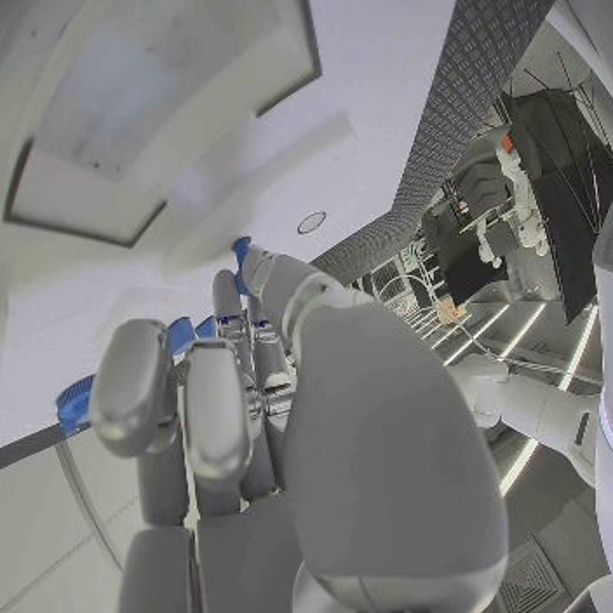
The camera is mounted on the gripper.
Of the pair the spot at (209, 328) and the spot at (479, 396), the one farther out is the spot at (479, 396).
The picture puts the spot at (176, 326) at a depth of 0.16 m.
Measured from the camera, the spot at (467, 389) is 0.38 m away.
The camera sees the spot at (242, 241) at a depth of 0.13 m.
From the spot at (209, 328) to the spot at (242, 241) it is 0.11 m.
